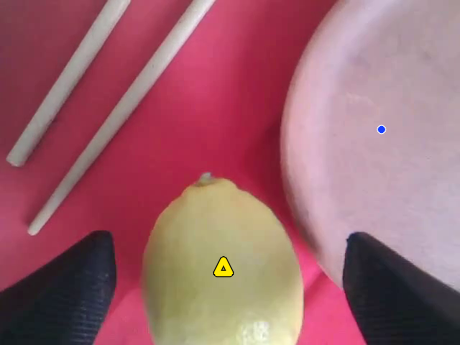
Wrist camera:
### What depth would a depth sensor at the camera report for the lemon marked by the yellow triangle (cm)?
10.4 cm

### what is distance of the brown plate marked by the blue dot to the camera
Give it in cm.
13.8 cm

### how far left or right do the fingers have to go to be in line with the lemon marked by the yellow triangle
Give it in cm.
left 0.3 cm

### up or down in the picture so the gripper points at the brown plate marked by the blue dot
up

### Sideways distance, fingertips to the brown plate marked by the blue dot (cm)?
right 5.8 cm

